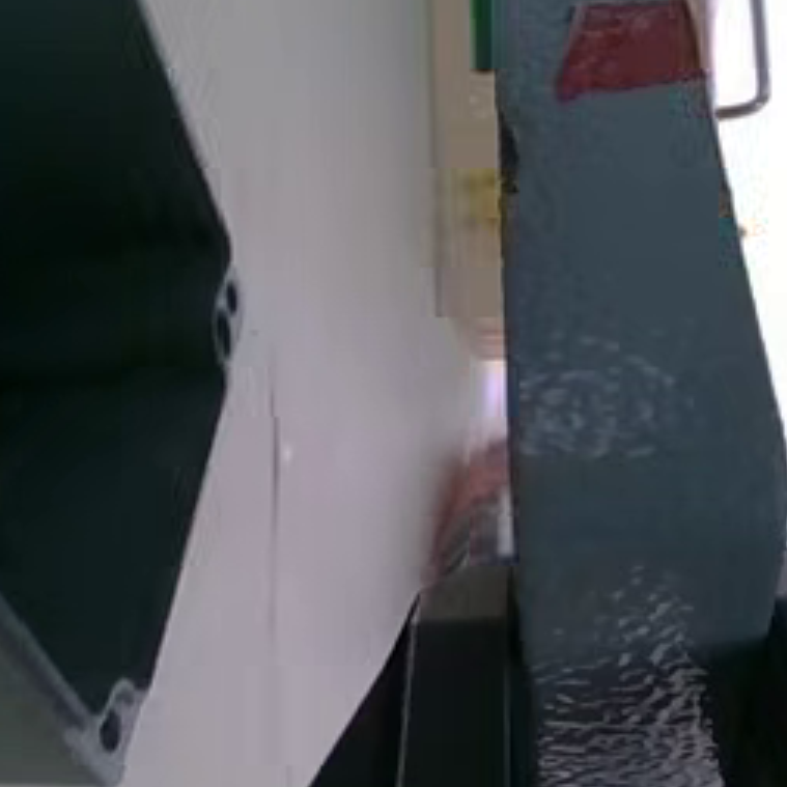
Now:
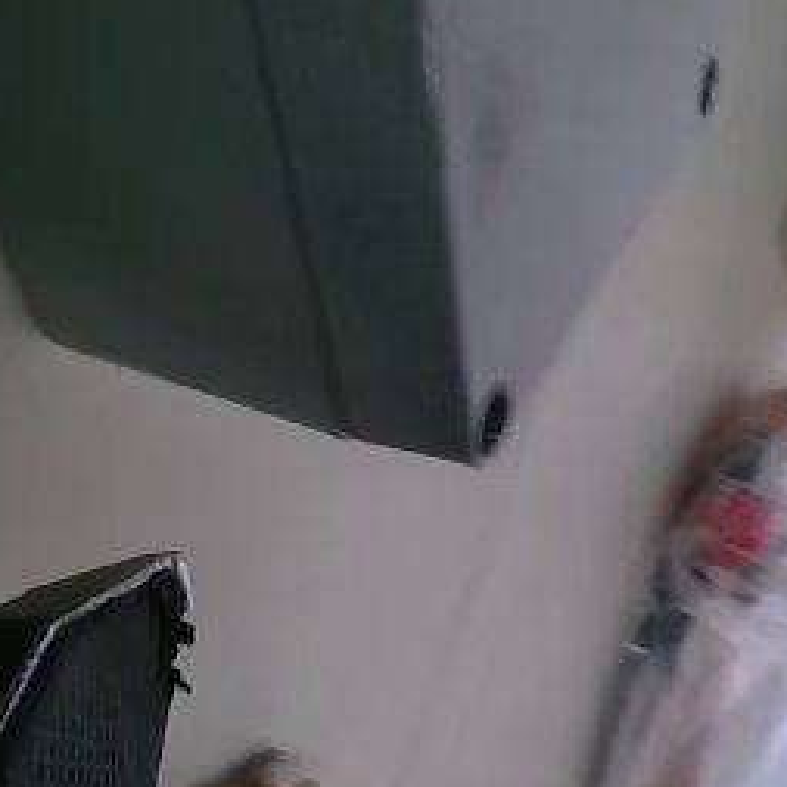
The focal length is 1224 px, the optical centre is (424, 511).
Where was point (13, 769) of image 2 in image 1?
on the gripper
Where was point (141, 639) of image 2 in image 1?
on the gripper
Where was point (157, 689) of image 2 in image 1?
on the gripper
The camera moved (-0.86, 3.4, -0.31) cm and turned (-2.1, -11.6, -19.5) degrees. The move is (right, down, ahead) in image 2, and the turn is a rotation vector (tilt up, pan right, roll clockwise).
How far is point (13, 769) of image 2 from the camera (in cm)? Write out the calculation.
Same point in image 1: it moves with the camera, so can't triangulate
Estimated depth ≈ 7.0 cm
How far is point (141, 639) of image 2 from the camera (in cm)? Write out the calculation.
Same point in image 1: it moves with the camera, so can't triangulate
Estimated depth ≈ 9.8 cm
